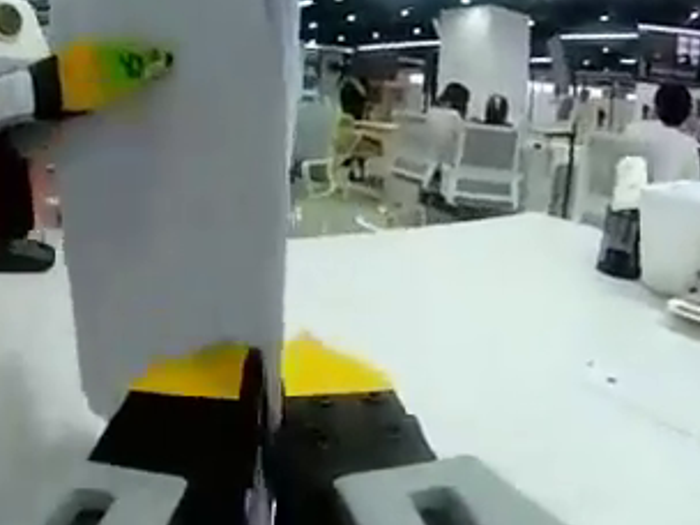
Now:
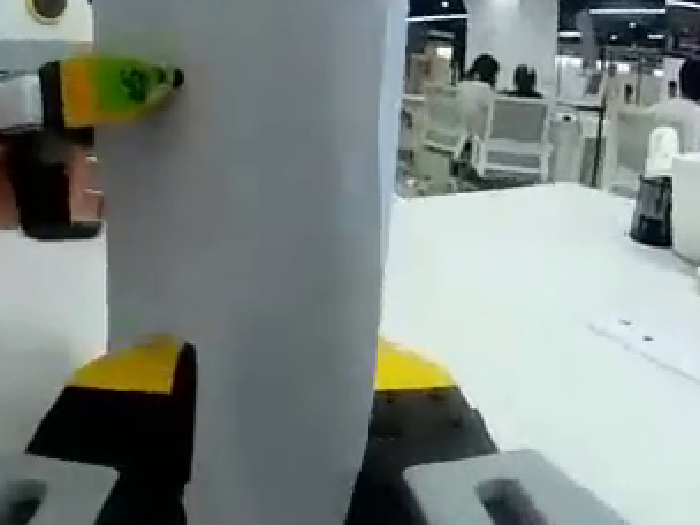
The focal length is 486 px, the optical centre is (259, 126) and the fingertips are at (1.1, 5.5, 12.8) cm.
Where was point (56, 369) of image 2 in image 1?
[10, 388]
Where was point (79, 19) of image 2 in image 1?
[34, 37]
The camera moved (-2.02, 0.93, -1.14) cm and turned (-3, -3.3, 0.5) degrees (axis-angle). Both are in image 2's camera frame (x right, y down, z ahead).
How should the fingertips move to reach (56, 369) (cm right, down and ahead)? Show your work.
Same point in image 1: (10, 388)
Lens distortion: too large to triangulate
Depth by eye ~ 28.4 cm
Right of the camera ~ -14.0 cm
Down from the camera ~ 16.8 cm
From the fingertips = (right, down, depth) - fingertips = (-14.0, 16.8, 28.4) - (1.1, 5.5, 12.8) = (-15.1, 11.3, 15.6) cm
Between the fingers? no
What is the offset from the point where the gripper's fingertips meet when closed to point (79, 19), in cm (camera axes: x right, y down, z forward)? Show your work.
Same point in image 1: (34, 37)
Lens distortion: too large to triangulate
Depth by eye ~ 25.6 cm
Right of the camera ~ -10.2 cm
Down from the camera ~ -6.0 cm
From the fingertips = (right, down, depth) - fingertips = (-10.2, -6.0, 25.6) - (1.1, 5.5, 12.8) = (-11.3, -11.5, 12.8) cm
Between the fingers? no
